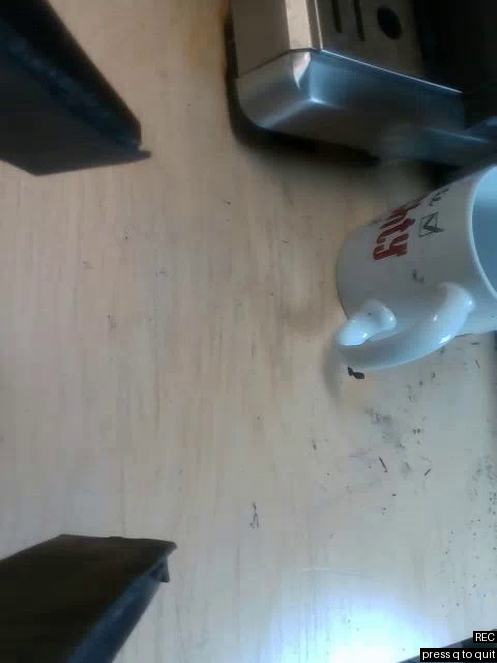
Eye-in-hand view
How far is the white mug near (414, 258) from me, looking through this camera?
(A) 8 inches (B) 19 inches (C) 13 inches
C

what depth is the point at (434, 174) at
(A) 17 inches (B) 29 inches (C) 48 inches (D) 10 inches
A

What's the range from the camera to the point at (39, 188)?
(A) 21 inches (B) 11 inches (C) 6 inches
B

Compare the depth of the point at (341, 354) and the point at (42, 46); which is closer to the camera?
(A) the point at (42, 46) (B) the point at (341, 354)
A

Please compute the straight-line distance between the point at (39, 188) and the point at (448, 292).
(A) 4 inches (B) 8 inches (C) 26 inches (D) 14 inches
B

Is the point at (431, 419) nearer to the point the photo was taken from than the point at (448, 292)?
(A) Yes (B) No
B

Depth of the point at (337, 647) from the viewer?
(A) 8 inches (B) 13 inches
B

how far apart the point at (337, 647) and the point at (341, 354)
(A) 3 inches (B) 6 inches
B

